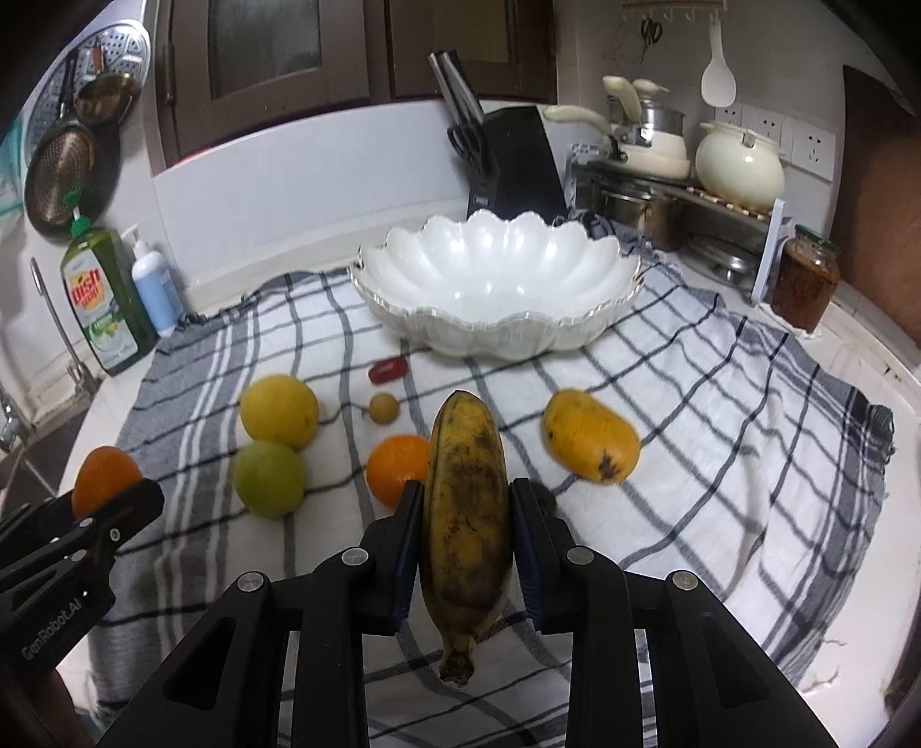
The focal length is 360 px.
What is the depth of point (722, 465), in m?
0.203
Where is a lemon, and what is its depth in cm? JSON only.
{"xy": [278, 410], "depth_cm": 20.7}
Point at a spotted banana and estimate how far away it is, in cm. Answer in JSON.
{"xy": [467, 518], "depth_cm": 9.9}
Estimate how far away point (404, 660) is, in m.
0.134
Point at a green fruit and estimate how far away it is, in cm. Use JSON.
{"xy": [268, 479], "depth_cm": 17.8}
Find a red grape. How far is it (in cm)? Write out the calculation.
Position in the image: (387, 370)
Edge pixels: (368, 376), (407, 364)
Size in pixels = √((407 − 368)² + (376 − 364)²) = 41 px
True size ≈ 3.3 cm
Depth = focal length × true size / size in pixels = 360 × 3.3 / 41 = 29.0 cm
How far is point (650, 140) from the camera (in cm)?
41.0
